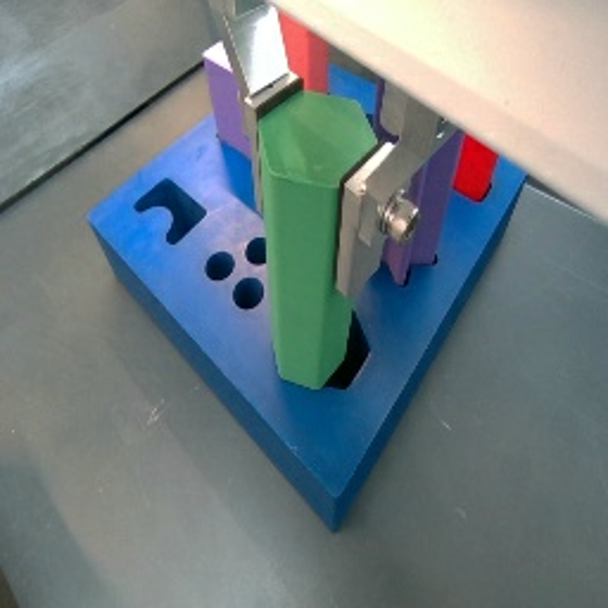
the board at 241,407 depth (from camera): 211 mm
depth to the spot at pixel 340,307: 158 mm
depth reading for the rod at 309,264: 133 mm
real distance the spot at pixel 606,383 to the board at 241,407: 233 mm
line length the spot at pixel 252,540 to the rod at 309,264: 136 mm
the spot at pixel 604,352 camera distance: 246 mm
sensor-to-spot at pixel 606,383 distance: 236 mm
